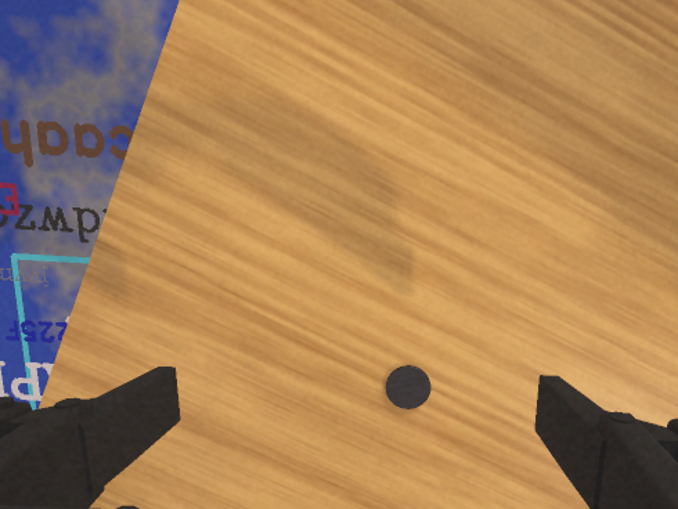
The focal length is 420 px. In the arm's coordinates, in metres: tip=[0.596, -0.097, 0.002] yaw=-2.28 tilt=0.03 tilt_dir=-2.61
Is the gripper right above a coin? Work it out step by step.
Coin: pixel (408, 386)
Where the gripper would land: (362, 350)
Gap right in the image ≈ 0.019 m
Gap up in the image ≈ -0.014 m
Image right, in the arm's axes = (cos(yaw), sin(yaw)) = (cos(-2.28), sin(-2.28)) = (-0.651, -0.759)
Image up, in the arm's axes = (-sin(yaw), cos(yaw)) = (0.759, -0.651)
Move = gap right · image right + gap up · image up = 0.019 · (-0.651, -0.759) + (-0.014) · (0.759, -0.651) = (-0.023, -0.005) m
Goal = tip + move = (0.596, -0.097) + (-0.023, -0.005) = (0.573, -0.102) m
Length of the move = √((-0.023)² + (-0.005)²) = 0.024 m
Lined up (within 0.02 m)? 0.024 ≥ 0.02, so no
